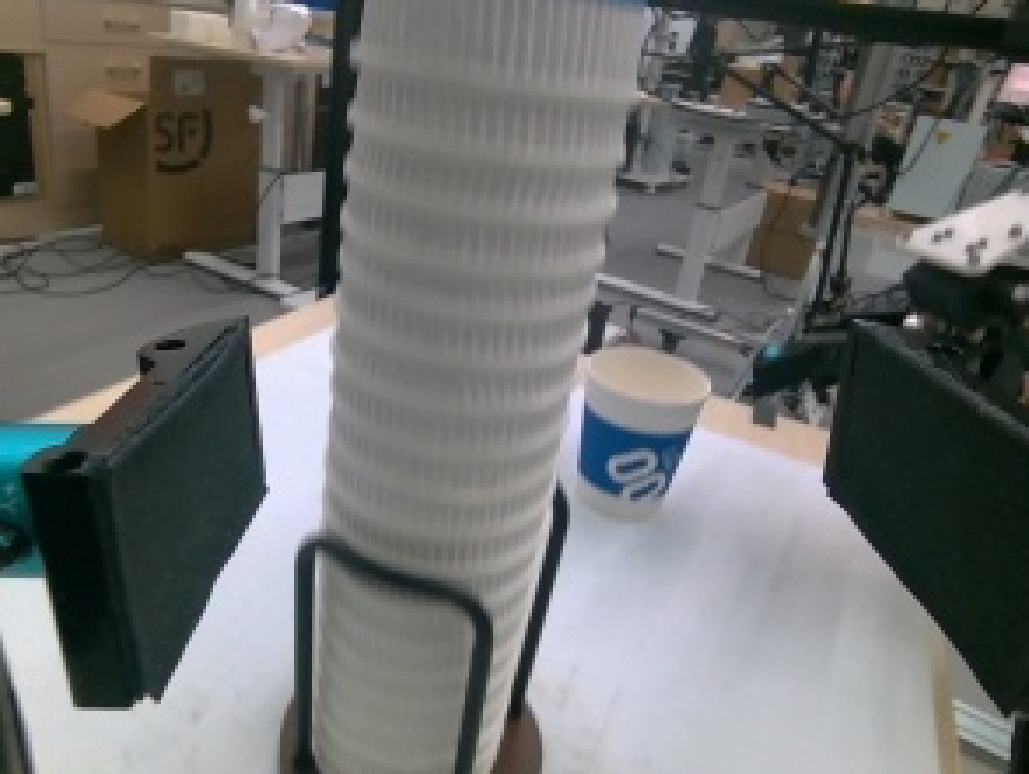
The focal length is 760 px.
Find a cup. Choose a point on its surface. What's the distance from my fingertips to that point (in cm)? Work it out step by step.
Where the fingertips would meet: pixel (541, 403), depth ≈ 11.4 cm
Cup: pixel (649, 387), depth ≈ 48.8 cm
Forward = object depth − fingertip depth = 48.8 − 11.4 = 37.4 cm
Right of the fingertips ≈ 10.1 cm
Down from the fingertips ≈ 1.4 cm
Distance = √(forward² + right² + down²) = √(37.4² + 10.1² + 1.4²) = 38.8 cm
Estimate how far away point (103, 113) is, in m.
2.371
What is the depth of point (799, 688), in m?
0.380
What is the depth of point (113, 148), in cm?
250.1
